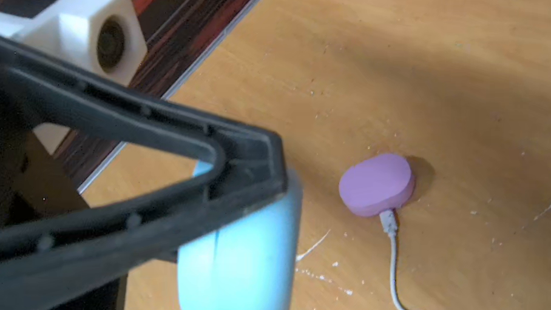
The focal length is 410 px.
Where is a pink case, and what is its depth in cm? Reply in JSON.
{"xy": [377, 185], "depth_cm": 32.9}
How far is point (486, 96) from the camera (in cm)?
35.0
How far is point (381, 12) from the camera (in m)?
0.462
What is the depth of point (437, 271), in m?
0.299
